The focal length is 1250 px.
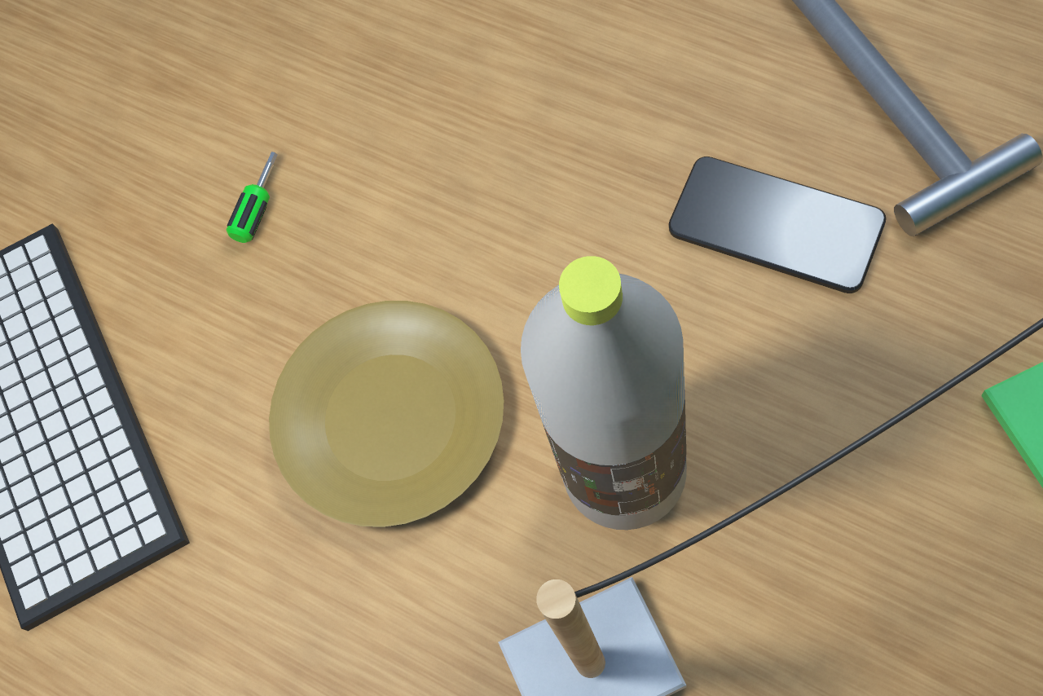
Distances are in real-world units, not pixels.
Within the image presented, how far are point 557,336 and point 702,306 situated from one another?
0.315 meters

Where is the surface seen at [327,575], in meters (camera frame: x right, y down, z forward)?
(-0.138, 0.162, 0.888)

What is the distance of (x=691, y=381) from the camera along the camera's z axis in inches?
35.74

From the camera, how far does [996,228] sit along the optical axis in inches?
36.29

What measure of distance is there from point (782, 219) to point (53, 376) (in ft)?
1.861

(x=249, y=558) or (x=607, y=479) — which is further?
(x=249, y=558)

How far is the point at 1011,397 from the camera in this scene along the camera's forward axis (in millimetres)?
857

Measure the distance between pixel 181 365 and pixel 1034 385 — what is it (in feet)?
2.049

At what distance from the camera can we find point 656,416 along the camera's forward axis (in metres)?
0.679

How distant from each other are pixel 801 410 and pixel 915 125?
9.30 inches

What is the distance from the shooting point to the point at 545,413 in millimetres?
692

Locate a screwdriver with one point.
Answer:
(250, 207)

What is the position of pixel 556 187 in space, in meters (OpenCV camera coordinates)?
(0.027, -0.126, 0.983)

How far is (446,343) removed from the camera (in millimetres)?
931

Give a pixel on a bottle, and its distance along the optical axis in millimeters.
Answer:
(610, 392), 646 millimeters

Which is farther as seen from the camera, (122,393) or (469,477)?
(122,393)

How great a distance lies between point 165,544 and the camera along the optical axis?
898mm

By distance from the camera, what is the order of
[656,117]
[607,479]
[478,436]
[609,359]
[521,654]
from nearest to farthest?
[609,359]
[607,479]
[521,654]
[478,436]
[656,117]

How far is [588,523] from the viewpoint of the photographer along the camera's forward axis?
878mm
